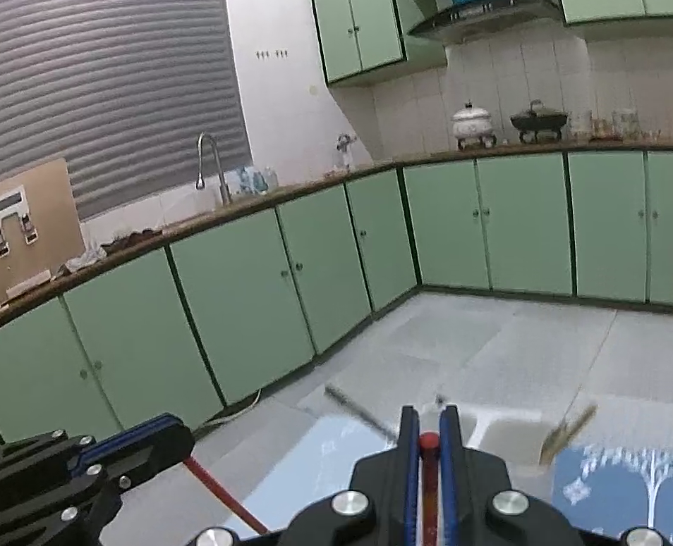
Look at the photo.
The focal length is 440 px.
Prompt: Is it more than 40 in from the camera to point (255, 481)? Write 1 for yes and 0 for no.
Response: 1

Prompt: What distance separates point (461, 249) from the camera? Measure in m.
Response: 2.259

